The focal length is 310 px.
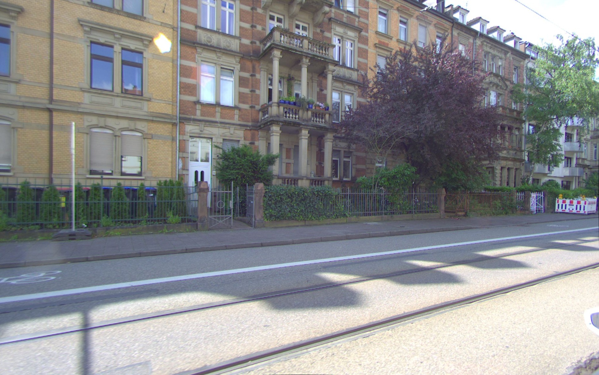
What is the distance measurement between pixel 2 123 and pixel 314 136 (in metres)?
14.6

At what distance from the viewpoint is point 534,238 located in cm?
989

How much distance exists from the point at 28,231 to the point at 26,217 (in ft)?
1.87

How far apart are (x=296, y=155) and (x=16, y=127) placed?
1294cm

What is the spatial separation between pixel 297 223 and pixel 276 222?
83cm

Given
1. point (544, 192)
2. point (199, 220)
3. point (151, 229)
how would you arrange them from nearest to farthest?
point (151, 229)
point (199, 220)
point (544, 192)

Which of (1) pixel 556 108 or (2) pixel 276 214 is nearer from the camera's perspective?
(2) pixel 276 214

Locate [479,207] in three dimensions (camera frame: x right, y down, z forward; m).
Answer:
(10.89, 1.03, 18.80)

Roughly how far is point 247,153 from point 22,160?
905cm

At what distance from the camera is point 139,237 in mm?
8435

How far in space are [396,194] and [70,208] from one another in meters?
12.9

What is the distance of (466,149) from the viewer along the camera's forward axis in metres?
14.3

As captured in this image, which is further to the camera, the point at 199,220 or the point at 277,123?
the point at 277,123

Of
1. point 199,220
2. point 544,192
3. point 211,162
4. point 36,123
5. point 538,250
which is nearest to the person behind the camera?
point 538,250

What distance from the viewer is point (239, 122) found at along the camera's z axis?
668 inches

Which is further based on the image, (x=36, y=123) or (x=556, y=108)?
(x=556, y=108)

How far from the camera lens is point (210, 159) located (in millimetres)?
16382

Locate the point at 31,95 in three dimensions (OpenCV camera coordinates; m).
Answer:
(-11.05, -3.69, 12.56)

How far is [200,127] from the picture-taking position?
15.9 metres

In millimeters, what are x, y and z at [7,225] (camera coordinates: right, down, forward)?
(-7604, 890, 7943)

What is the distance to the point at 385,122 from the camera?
45.2ft

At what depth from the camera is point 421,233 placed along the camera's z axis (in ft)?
35.1

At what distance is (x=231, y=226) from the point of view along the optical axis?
1075 cm
